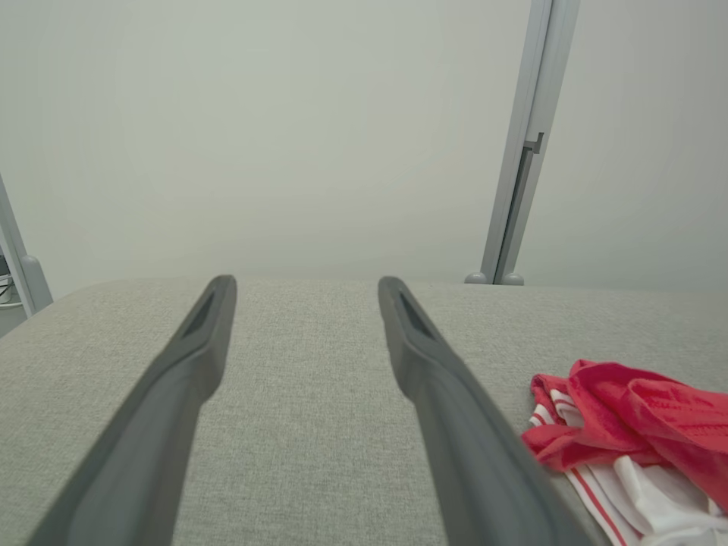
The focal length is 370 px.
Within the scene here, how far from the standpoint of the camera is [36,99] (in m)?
0.604

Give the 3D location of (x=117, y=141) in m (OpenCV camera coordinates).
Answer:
(-0.467, -0.252, 0.642)

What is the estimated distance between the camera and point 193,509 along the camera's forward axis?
7.68 inches

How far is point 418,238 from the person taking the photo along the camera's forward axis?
0.737 m

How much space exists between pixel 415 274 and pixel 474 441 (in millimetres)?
710

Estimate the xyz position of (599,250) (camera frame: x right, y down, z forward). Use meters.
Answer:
(0.444, -0.043, 0.752)

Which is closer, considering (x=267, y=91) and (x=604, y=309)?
(x=604, y=309)

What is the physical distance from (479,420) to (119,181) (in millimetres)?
820

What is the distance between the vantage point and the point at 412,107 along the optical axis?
0.627m

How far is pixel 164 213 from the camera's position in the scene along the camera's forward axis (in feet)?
2.330

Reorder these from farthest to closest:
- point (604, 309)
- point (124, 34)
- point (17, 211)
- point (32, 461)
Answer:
point (17, 211)
point (124, 34)
point (604, 309)
point (32, 461)

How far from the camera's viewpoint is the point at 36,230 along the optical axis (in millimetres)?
727

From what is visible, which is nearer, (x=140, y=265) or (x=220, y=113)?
(x=220, y=113)

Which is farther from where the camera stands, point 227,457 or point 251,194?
point 251,194

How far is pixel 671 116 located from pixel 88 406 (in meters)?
0.880

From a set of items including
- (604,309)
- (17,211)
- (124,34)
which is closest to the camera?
(604,309)

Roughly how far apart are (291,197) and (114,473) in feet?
2.227

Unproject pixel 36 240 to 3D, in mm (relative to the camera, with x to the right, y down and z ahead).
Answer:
(-737, -74, 739)

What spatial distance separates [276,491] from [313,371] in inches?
3.85

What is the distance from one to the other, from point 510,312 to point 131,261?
29.76 inches

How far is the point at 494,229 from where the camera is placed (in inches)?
28.85

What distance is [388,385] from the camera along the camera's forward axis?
286 millimetres

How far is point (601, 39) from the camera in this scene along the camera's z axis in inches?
23.13
